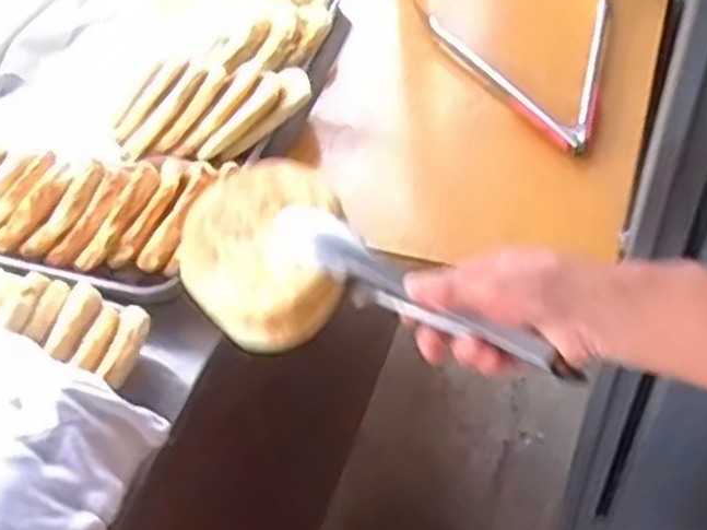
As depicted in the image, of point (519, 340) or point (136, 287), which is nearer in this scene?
point (519, 340)

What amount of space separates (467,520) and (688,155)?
3.497 ft

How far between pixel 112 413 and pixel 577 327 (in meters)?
0.393

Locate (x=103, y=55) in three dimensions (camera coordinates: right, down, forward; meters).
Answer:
(-0.345, -0.289, 1.200)

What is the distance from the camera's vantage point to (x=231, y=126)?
1018 millimetres

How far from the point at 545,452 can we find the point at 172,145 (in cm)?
102.4

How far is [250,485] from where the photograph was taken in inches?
62.30

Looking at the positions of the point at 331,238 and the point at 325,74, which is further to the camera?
the point at 325,74

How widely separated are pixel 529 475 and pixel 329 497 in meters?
0.390

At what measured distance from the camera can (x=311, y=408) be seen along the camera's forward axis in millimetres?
1687

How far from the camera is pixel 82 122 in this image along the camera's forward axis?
1.137 meters

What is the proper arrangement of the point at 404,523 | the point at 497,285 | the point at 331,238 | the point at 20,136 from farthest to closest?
the point at 404,523, the point at 20,136, the point at 331,238, the point at 497,285

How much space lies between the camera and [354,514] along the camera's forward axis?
5.301 feet

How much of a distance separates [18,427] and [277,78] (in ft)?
1.681

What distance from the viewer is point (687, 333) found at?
1.633ft

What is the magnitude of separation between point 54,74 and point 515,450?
1082 mm

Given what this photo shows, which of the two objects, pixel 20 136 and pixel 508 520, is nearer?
pixel 20 136

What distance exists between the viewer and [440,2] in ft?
4.734

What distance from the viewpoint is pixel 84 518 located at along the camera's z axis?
2.176ft

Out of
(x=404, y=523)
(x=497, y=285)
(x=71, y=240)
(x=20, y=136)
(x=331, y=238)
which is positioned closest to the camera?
(x=497, y=285)

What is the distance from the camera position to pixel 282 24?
1119 mm

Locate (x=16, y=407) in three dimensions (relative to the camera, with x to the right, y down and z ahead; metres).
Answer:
(-0.265, 0.112, 0.693)

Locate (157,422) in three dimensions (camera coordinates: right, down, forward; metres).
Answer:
(-0.164, 0.132, 0.735)
